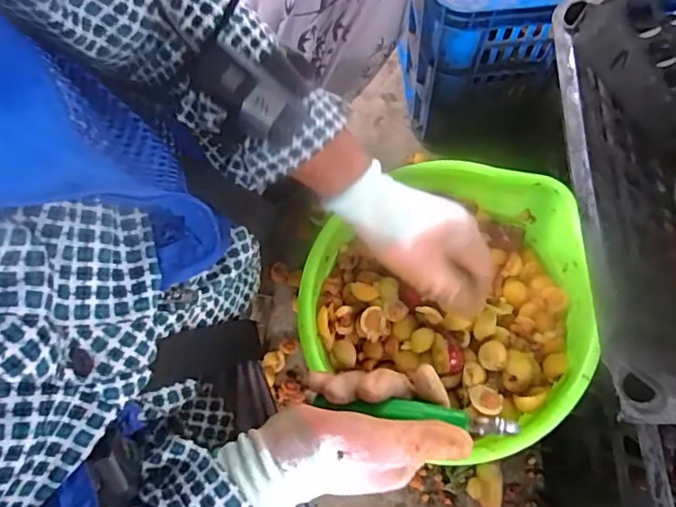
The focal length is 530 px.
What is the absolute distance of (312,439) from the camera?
0.327 meters

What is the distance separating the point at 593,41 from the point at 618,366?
0.894ft

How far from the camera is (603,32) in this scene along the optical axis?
42.9 centimetres

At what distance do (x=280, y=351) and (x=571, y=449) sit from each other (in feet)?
1.261

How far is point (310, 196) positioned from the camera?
2.429 ft

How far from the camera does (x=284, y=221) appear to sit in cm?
75.0

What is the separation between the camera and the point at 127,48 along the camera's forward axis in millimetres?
334

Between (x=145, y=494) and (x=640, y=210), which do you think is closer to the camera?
(x=145, y=494)

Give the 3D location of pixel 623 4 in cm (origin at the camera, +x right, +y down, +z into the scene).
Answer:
(23.3, -20.4, 41.0)

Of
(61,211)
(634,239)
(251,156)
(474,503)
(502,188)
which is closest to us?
(61,211)

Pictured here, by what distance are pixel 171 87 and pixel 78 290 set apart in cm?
15.4

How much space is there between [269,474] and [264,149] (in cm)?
20.9

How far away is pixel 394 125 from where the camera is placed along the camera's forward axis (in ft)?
2.621

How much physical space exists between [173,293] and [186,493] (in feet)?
0.398

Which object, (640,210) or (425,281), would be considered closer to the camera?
(425,281)

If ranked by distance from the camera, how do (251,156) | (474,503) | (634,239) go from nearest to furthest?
1. (251,156)
2. (634,239)
3. (474,503)

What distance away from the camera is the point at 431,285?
392 millimetres

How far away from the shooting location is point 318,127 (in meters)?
0.365

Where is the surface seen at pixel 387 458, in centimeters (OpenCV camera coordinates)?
(3.0, 12.2, 31.4)

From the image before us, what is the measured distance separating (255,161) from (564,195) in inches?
11.95

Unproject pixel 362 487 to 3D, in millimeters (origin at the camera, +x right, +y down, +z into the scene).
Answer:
(16, 145, 330)

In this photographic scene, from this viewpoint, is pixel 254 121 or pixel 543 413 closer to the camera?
pixel 254 121

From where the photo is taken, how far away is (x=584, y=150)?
396mm
